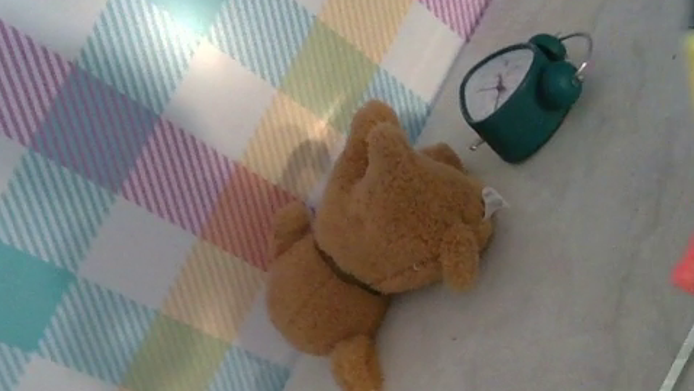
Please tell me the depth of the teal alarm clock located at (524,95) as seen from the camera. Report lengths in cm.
The depth is 44.4 cm.
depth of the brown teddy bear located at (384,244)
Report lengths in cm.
It's about 45.0 cm away.
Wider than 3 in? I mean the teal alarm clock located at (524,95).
Yep.
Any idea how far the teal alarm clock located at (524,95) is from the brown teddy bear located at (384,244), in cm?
Straight line: 16.0 cm.
